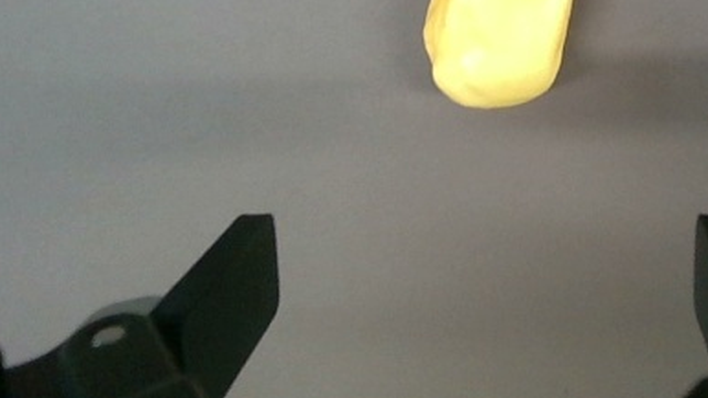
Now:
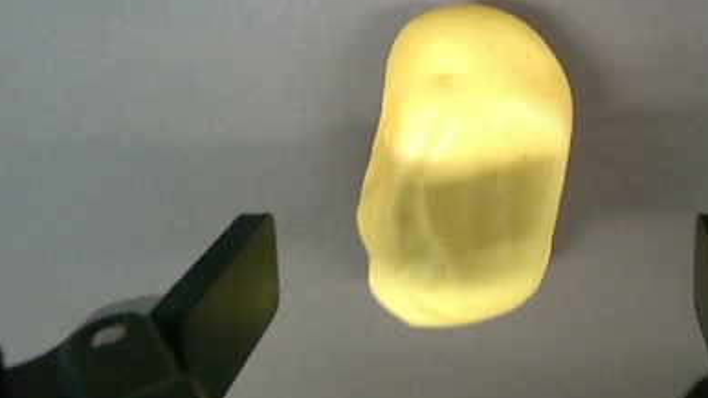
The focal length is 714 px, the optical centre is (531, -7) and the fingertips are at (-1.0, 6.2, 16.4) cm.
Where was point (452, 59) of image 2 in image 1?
out of view
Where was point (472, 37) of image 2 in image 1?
out of view
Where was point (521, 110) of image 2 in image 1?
out of view
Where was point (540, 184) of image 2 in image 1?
out of view
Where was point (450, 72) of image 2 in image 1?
out of view
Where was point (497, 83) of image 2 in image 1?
out of view
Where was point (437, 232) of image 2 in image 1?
[482, 29]
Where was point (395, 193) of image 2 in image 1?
[453, 4]
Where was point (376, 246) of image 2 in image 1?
[439, 46]
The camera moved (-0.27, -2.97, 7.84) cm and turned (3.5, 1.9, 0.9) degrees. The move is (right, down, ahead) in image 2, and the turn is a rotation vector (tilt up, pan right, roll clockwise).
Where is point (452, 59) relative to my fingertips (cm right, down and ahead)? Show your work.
Match in image 1: out of view, so can't triangulate
Depth by eye ~ 18.3 cm
Right of the camera = (x - centre x) * depth / focal length = (452 - 531) * 18.3 / 714 = -2.0 cm
Down from the camera = (y - centre y) * depth / focal length = (59 - (-7)) * 18.3 / 714 = 1.7 cm
From the fingertips = (right, down, depth) - fingertips = (-2.0, 1.7, 18.3) - (-1.0, 6.2, 16.4) = (-1.0, -4.5, 1.9) cm
Is that point where the fingertips would close? no
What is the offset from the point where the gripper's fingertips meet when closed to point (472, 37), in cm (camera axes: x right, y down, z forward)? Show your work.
Match in image 1: out of view, so can't triangulate
Depth by eye ~ 18.6 cm
Right of the camera = (x - centre x) * depth / focal length = (472 - 531) * 18.6 / 714 = -1.5 cm
Down from the camera = (y - centre y) * depth / focal length = (37 - (-7)) * 18.6 / 714 = 1.1 cm
From the fingertips = (right, down, depth) - fingertips = (-1.5, 1.1, 18.6) - (-1.0, 6.2, 16.4) = (-0.5, -5.1, 2.2) cm
Is that point where the fingertips would close? no
